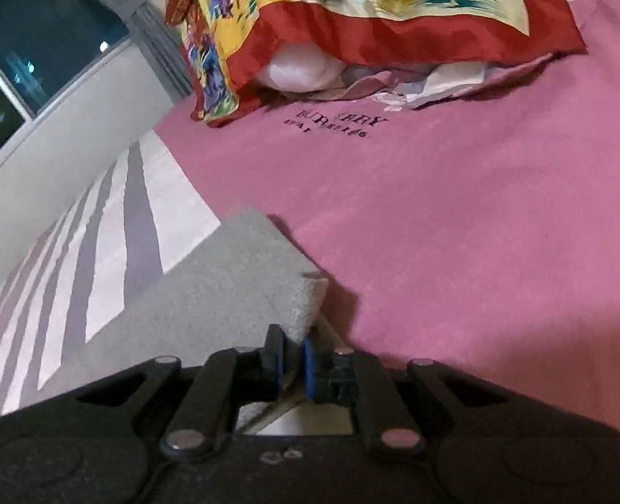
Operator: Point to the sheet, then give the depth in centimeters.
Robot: (x=499, y=220), 16 cm
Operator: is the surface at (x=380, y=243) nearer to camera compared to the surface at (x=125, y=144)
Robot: yes
